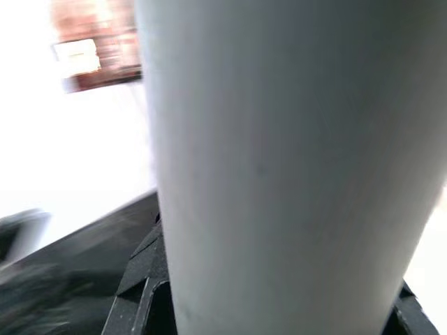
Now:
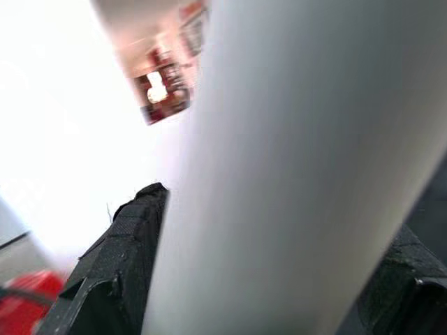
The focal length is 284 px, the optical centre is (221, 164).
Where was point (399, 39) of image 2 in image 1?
out of view
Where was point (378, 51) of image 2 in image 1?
out of view
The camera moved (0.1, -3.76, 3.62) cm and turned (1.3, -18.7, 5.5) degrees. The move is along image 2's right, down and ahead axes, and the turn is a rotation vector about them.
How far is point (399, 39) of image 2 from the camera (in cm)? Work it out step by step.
In image 1: out of view, so can't triangulate
Depth by eye ≈ 3.5 cm
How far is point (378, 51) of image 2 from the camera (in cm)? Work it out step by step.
In image 1: out of view, so can't triangulate
Depth by eye ≈ 3.5 cm
